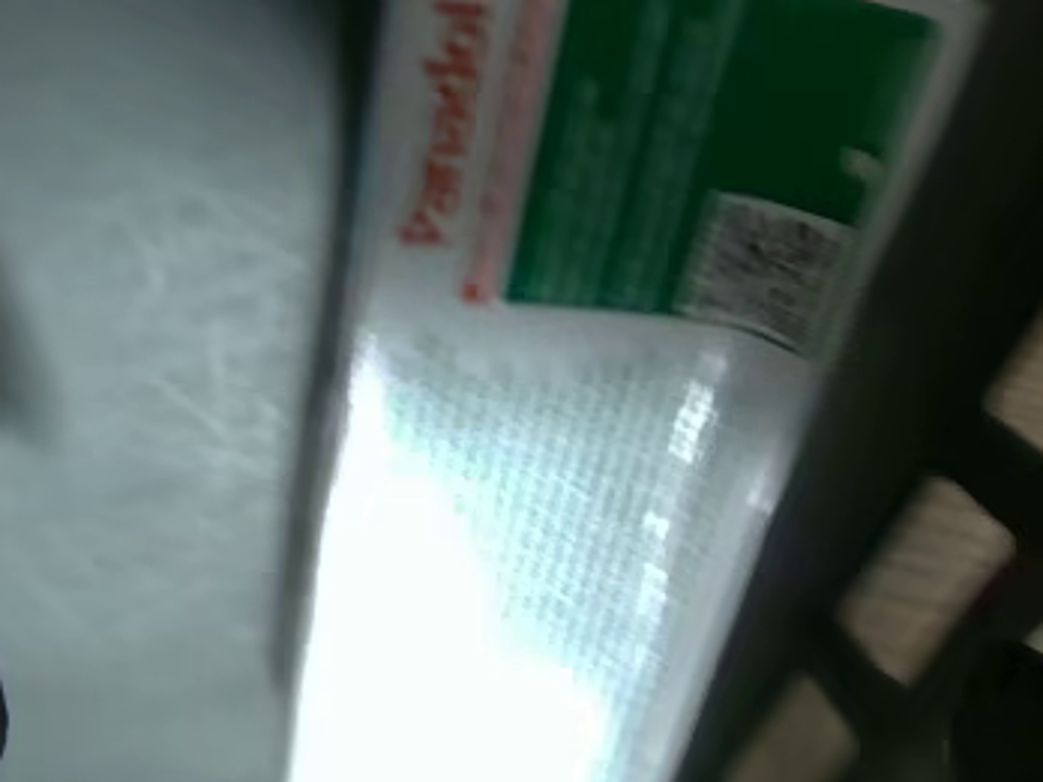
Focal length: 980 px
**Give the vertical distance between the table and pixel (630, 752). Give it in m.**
0.023 m.

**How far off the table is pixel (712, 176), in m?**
0.021 m.

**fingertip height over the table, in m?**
0.038 m.

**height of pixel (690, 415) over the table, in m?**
0.021 m.

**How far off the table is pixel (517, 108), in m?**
0.020 m.

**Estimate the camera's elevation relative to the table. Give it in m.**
0.102 m.

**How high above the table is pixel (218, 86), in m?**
0.000 m.

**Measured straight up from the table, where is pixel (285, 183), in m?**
0.000 m.

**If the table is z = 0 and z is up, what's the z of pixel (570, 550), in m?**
0.021 m.

